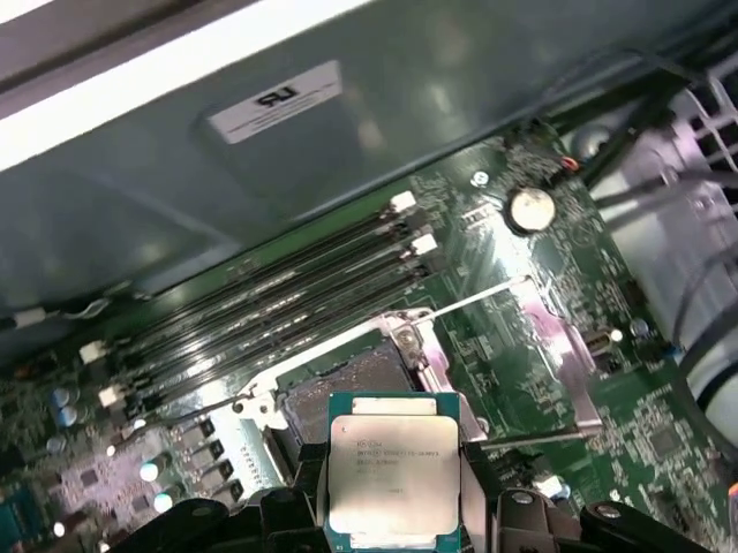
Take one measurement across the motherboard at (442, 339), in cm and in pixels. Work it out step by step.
True size ≈ 27.6 cm
Edges: (65, 341), (662, 339)
Apparent size = √((662 - 65)² + (341 - 339)²) = 597 px
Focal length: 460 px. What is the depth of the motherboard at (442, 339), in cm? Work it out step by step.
Distance from the camera = focal length × true size / apparent size = 460 × 27.6 / 597 = 21.3 cm
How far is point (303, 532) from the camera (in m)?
0.091
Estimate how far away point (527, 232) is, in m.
0.211
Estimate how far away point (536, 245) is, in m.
0.213
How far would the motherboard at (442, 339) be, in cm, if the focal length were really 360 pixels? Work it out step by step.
Distance from the camera = focal length × true size / apparent size = 360 × 27.6 / 597 = 16.6 cm
